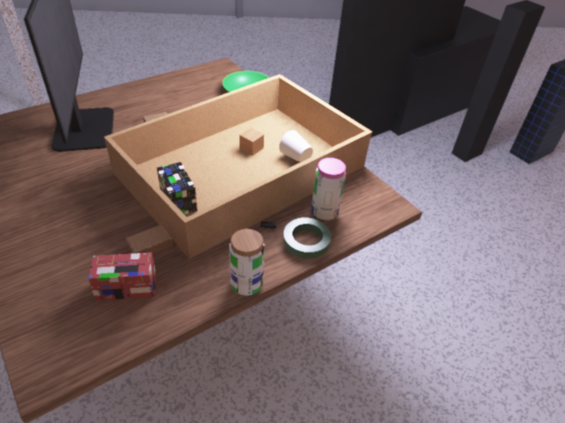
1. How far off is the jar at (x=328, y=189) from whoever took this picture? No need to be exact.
4 feet
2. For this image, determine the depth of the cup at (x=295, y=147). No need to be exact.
4 feet
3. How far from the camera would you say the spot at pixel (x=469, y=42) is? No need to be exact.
8 feet
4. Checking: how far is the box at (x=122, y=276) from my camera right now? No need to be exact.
3 feet
